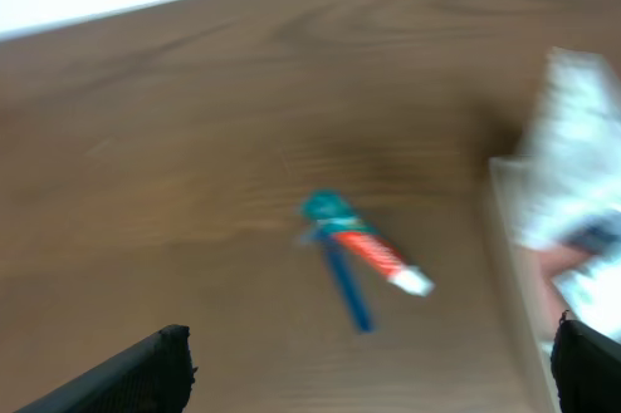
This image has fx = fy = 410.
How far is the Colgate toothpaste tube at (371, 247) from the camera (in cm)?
41.5
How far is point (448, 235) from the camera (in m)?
0.40
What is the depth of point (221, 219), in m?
0.44
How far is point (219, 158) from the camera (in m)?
0.46
